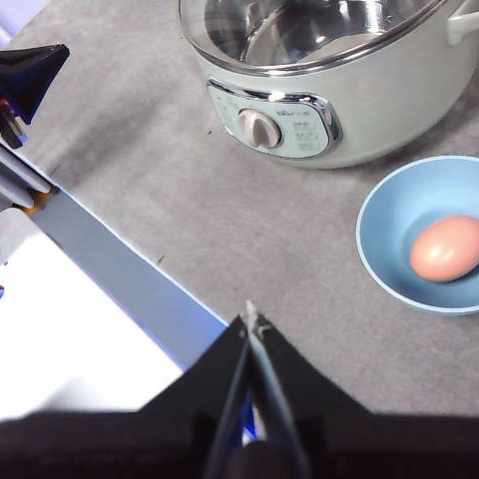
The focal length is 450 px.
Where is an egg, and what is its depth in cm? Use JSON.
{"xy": [450, 246], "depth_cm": 32.1}
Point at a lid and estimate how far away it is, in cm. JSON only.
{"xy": [255, 37], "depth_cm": 46.4}
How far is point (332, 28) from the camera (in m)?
0.479
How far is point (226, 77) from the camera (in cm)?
34.9
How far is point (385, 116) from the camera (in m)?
0.347
